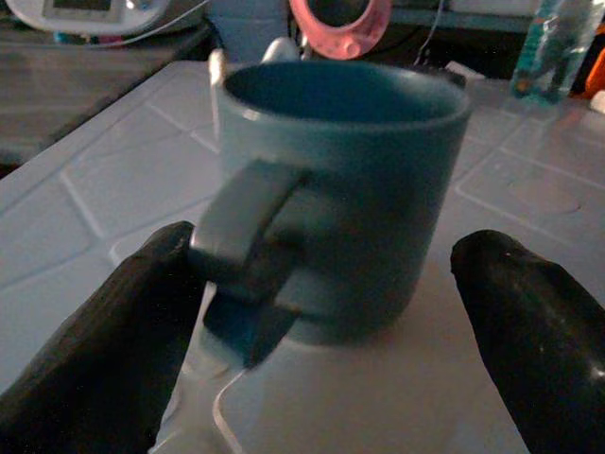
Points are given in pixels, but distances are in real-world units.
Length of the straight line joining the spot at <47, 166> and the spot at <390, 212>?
28.0 centimetres

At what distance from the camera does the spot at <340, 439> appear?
11.0 centimetres

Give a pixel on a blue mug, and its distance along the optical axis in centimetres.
<340, 188>, 9.1 centimetres

